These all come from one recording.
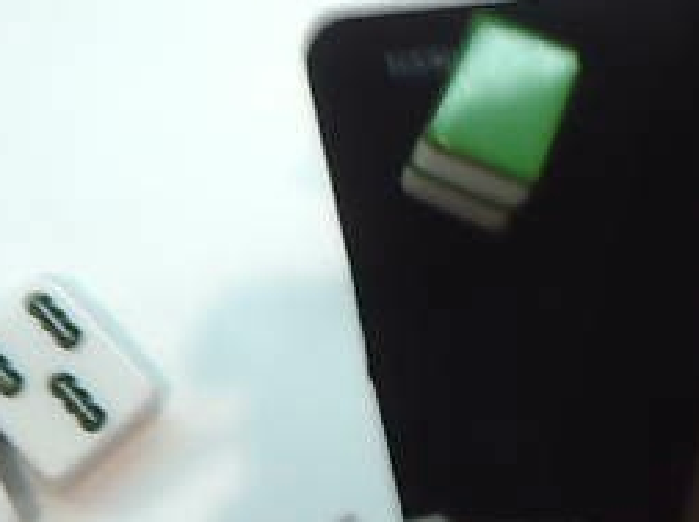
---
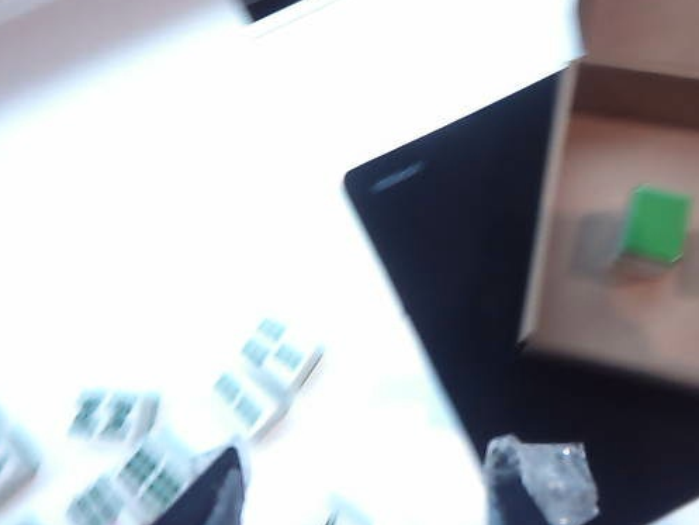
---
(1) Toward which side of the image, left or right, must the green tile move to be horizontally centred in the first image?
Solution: left
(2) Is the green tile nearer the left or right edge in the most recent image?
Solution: right
